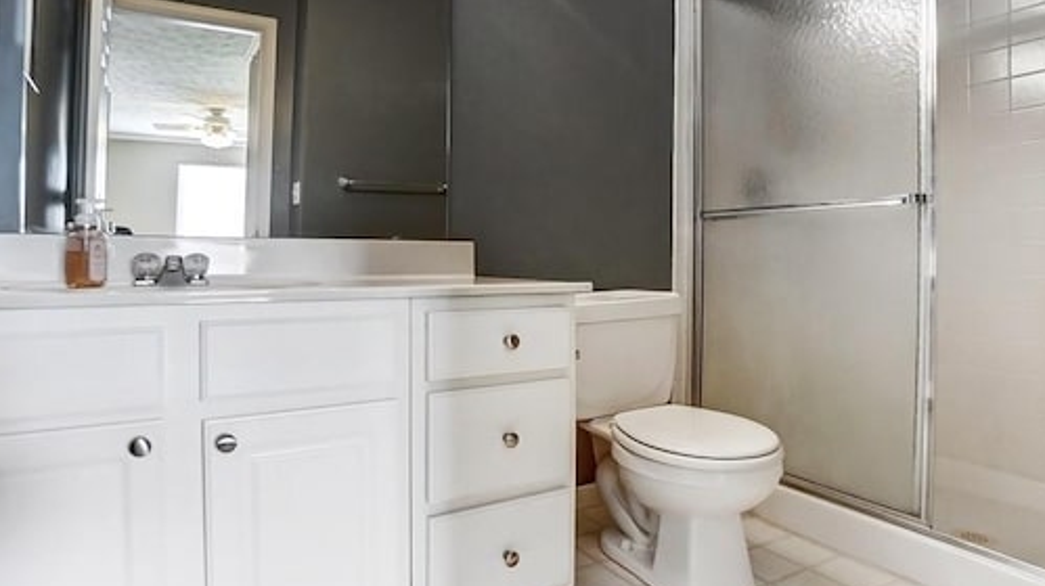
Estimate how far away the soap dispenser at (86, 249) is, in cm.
128.0
